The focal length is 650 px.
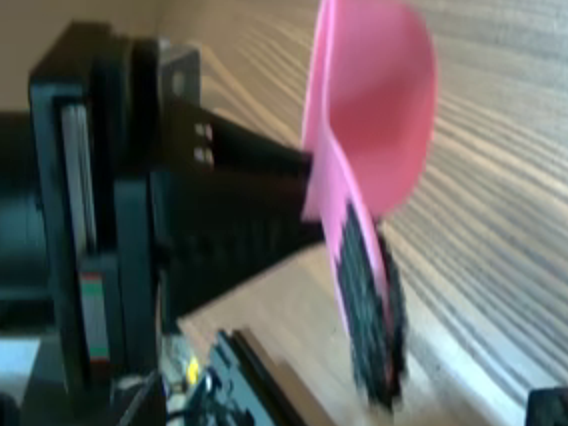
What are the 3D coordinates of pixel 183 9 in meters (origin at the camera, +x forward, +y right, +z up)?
(0.738, -0.112, 0.231)

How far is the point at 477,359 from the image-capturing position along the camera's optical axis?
321 millimetres

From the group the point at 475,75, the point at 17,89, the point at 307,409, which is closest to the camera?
the point at 475,75

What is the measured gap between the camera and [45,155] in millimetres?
169

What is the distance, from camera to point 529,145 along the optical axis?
311 millimetres

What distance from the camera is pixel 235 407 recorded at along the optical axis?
463 mm

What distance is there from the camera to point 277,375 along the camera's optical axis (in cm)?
47.2

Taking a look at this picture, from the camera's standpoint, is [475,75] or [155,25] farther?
[155,25]

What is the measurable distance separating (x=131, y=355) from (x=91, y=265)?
0.105 ft

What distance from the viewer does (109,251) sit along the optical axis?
0.184 meters

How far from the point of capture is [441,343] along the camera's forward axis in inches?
13.54

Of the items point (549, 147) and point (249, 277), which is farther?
point (549, 147)

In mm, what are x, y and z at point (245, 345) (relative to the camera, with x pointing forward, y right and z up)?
(507, -28, -100)

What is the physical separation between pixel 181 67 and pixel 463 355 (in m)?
0.198

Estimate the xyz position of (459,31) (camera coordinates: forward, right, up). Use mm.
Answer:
(362, 102, 105)

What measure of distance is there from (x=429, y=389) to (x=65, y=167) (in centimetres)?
24.4

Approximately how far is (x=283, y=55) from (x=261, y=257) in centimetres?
36.1

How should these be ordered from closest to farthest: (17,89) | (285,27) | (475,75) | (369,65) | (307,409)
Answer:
(369,65), (475,75), (307,409), (285,27), (17,89)

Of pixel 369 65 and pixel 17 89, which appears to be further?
pixel 17 89

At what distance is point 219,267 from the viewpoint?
19.5cm

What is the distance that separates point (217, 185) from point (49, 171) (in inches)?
1.69

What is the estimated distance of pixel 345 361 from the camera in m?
0.409

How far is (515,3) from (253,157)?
0.197 m
